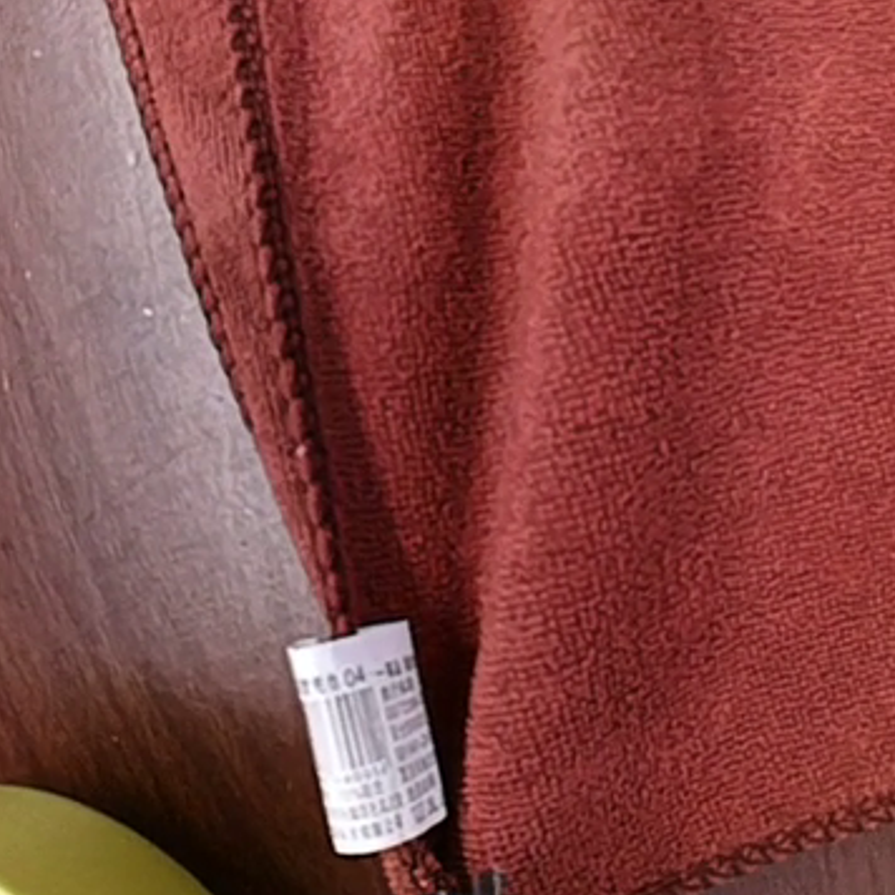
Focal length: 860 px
- If the cloth @ (662, 280) were slid to the small white tag, which way would it move in the image, down or up?
Options: up | down
- down
- To end up at the cloth @ (662, 280), should the small white tag be nudged left or right?
Options: left | right
- right
